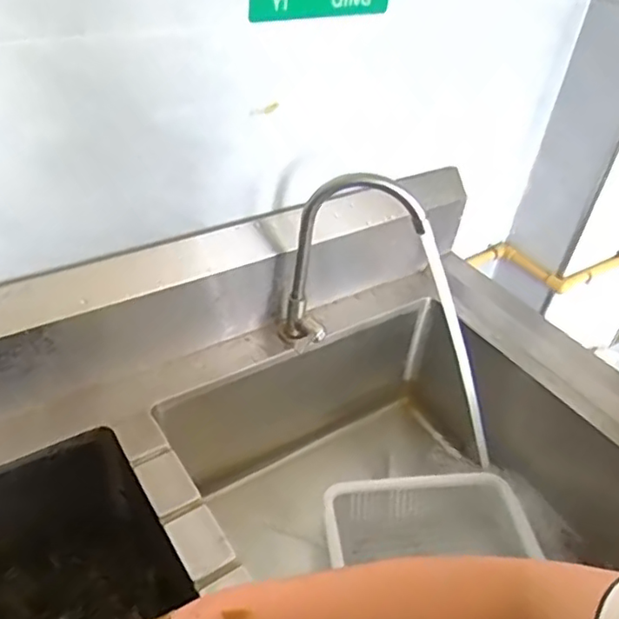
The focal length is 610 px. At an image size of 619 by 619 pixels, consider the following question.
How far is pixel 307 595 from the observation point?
35.6 cm

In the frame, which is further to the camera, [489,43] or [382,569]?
[489,43]

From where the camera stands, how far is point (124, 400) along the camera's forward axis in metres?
0.83

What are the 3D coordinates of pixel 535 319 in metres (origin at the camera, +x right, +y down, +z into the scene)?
(0.346, 0.015, 0.935)

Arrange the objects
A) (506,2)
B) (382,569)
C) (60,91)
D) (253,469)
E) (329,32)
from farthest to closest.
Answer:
(253,469) → (506,2) → (329,32) → (60,91) → (382,569)

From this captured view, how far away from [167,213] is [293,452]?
0.57 metres

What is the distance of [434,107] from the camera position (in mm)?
1267

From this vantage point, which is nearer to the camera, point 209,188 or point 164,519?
point 164,519

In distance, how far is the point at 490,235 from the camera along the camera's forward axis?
1.22 m

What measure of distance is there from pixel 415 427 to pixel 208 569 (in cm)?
57.6

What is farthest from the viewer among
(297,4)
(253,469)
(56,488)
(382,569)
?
(253,469)

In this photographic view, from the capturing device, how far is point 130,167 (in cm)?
69.6

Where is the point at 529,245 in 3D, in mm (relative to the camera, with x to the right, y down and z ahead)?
(479, -139, 1328)

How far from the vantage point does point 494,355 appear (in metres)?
0.93

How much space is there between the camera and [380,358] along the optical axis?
1112 mm

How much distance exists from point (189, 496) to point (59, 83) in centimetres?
45.2

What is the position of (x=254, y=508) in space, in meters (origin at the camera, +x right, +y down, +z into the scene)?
(-0.101, 0.362, 1.114)

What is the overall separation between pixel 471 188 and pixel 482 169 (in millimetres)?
62

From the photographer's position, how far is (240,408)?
3.661 ft

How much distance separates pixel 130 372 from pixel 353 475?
49.6 cm

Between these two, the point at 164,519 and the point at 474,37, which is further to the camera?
the point at 474,37

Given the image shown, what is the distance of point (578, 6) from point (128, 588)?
40.78 inches

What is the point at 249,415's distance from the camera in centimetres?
112.4
